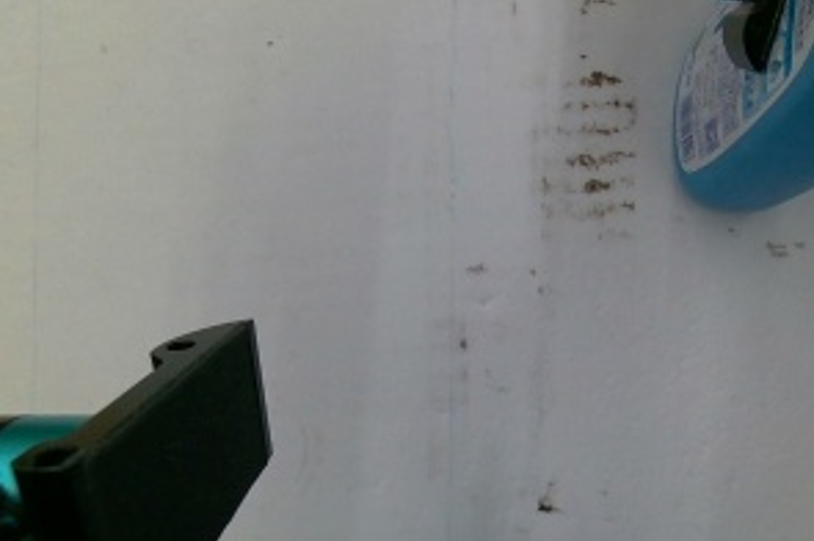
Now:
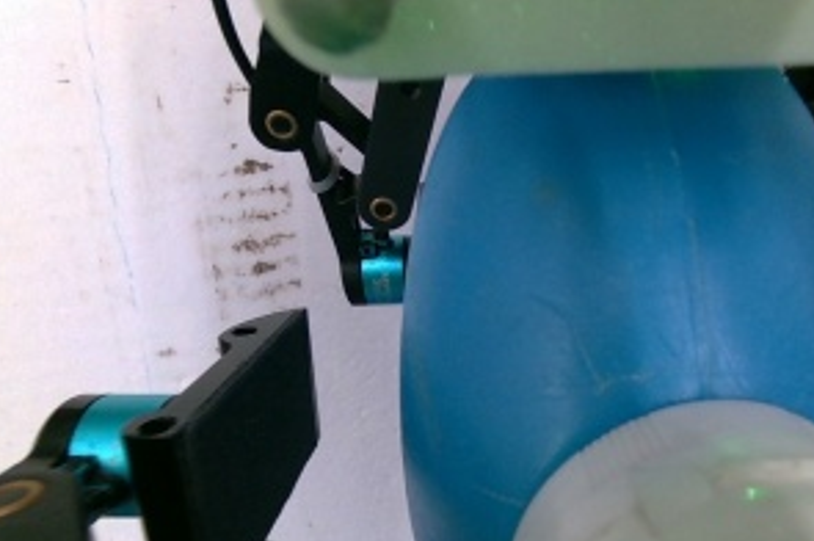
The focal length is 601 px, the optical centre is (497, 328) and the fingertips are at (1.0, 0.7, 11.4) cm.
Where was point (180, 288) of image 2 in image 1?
[504, 200]
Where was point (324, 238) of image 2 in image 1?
[664, 160]
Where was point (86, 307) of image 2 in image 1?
[401, 211]
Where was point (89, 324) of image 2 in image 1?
[401, 228]
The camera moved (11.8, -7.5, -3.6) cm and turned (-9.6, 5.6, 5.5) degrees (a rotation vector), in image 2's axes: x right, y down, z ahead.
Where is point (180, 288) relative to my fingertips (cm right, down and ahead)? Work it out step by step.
In image 1: (504, 200)
Lens distortion: small
Corrected for the turn = (504, 200) rotated by (9.6, -5.6, -5.5) degrees = (426, 92)
Disparity in x = 426 - 180 = 246 px
Pixels from centre = 426 - 497 = -71 px
Depth = (focal length * move right - pixels from centre * move ahead) / disparity = (601 * 11.8 - (-71) * (-3.6)) / 246 = (7091.8 - 255.6) / 246 = 6836.2 / 246 = 27.8 cm
Right of the camera = (x - centre x) * depth / focal length = (180 - 497) * 27.8 / 601 = -14.7 cm
Down from the camera = (y - centre y) * depth / focal length = (288 - 328) * 27.8 / 601 = -1.9 cm
From the fingertips = (right, down, depth) - fingertips = (-14.7, -1.9, 27.8) - (1.0, 0.7, 11.4) = (-15.7, -2.6, 16.4) cm
Would closing now pinch that exact spot? no
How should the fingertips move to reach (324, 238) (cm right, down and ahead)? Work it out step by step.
In image 1: (664, 160)
Lens distortion: small
Corrected for the turn = (664, 160) rotated by (9.6, -5.6, -5.5) degrees = (589, 37)
Disparity in x = 589 - 324 = 265 px
Pixels from centre = 589 - 497 = 92 px
Depth = (focal length * move right - pixels from centre * move ahead) / disparity = (601 * 11.8 - 92 * (-3.6)) / 265 = (7091.8 - (-331.2)) / 265 = 7423 / 265 = 28.0 cm
Right of the camera = (x - centre x) * depth / focal length = (324 - 497) * 28.0 / 601 = -8.1 cm
Down from the camera = (y - centre y) * depth / focal length = (238 - 328) * 28.0 / 601 = -4.2 cm
From the fingertips = (right, down, depth) - fingertips = (-8.1, -4.2, 28.0) - (1.0, 0.7, 11.4) = (-9.1, -4.9, 16.6) cm
Would closing now pinch that exact spot? no
